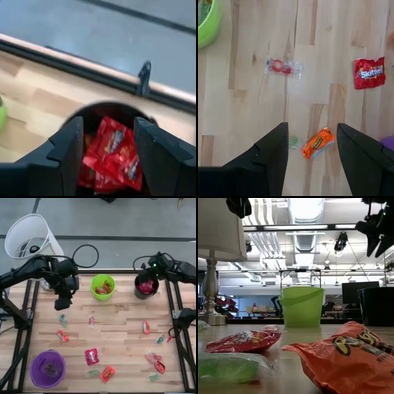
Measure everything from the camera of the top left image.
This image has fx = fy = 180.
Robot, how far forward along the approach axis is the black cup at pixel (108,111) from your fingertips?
approx. 14.2 cm
